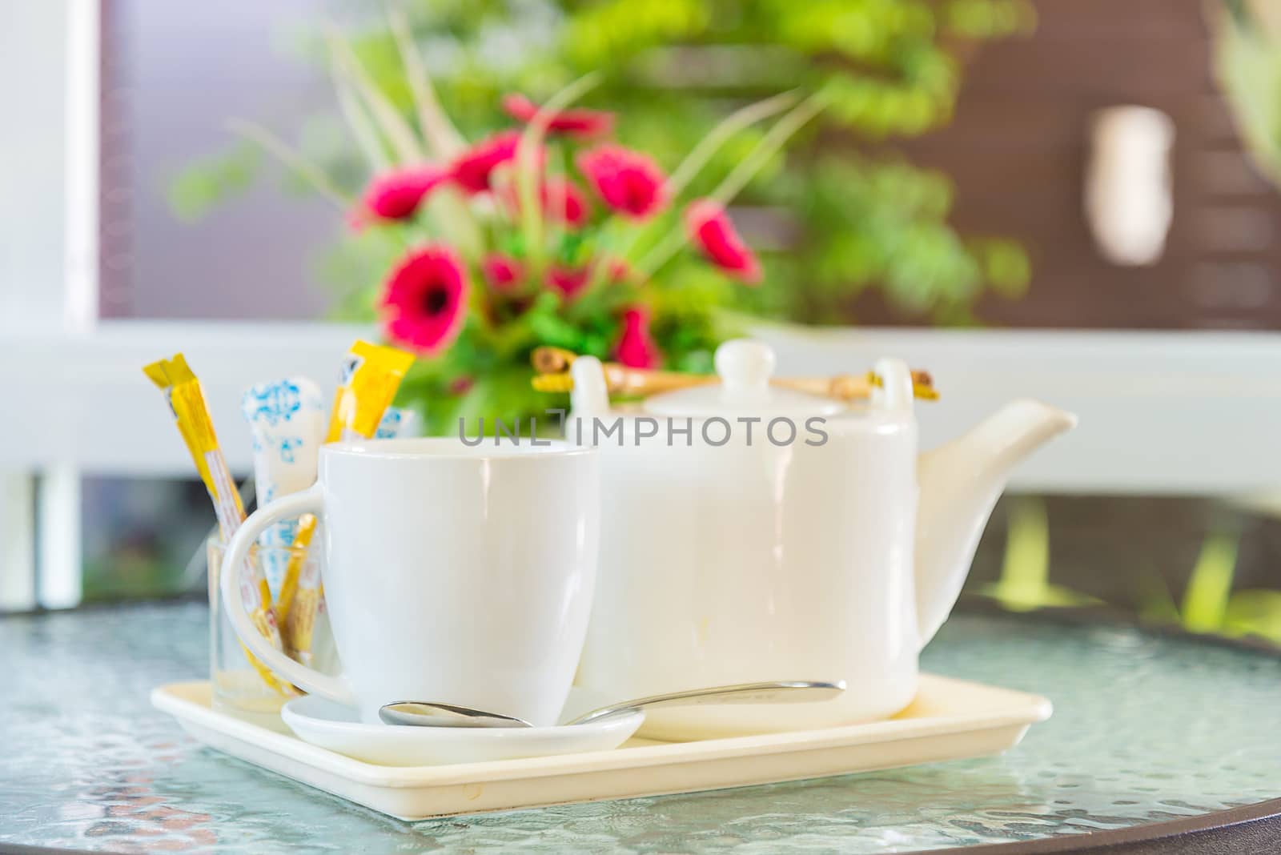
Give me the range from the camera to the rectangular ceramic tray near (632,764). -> The rectangular ceramic tray near (632,764) sits about 0.675 m away.
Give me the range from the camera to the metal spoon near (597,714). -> The metal spoon near (597,714) sits about 0.692 m away.
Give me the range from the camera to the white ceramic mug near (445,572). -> The white ceramic mug near (445,572) sits about 0.662 m away.
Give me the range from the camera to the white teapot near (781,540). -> The white teapot near (781,540) sits about 0.718 m away.
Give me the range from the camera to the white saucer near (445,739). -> The white saucer near (445,739) sits about 0.655 m away.
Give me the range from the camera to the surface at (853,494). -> The surface at (853,494) sits about 0.725 m away.
